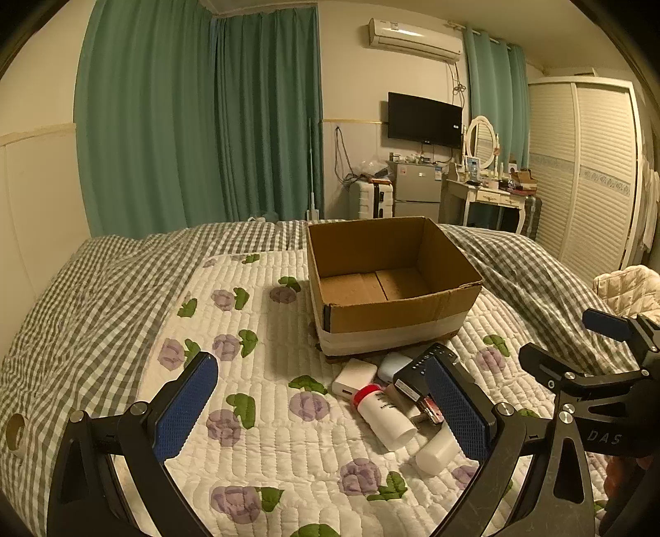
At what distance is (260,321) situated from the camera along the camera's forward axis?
36.6 cm

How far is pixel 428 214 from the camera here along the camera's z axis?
1838 millimetres

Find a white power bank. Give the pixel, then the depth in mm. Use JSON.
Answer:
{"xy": [354, 378], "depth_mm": 282}

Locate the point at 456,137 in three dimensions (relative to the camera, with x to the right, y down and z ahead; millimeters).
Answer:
(1240, -1317, 1780)

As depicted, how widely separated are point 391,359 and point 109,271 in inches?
21.22

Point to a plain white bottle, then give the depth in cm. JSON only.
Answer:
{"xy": [437, 452], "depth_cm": 17.6}

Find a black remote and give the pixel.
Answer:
[420, 363]

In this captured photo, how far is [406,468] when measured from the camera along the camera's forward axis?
0.18 m

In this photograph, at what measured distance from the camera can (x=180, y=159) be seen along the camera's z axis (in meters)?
1.28

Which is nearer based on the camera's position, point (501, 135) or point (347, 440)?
point (347, 440)

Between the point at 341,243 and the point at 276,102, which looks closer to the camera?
the point at 341,243

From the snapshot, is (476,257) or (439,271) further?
(476,257)

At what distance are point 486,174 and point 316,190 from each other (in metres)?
1.57

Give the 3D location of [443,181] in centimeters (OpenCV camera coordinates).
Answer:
(110.3, -90.9, 195.4)

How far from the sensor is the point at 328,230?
0.40 m

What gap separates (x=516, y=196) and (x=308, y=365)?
234.6 centimetres

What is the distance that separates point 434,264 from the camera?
0.40 meters

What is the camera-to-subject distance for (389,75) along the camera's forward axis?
159.4 centimetres

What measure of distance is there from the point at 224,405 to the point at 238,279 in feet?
0.81

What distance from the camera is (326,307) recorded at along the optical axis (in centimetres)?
25.7

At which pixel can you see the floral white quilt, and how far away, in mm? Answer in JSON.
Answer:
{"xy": [264, 434], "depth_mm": 219}
